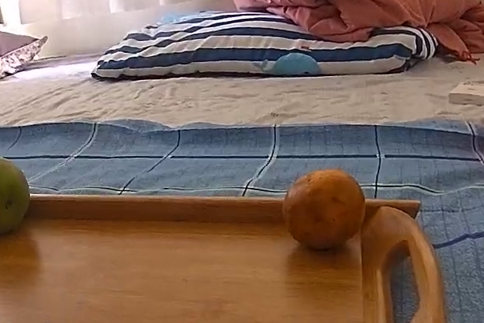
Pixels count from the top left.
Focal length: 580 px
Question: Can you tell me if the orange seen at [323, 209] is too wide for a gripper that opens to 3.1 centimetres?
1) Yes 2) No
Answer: 1)

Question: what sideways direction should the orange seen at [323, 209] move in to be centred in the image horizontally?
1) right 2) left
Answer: 2)

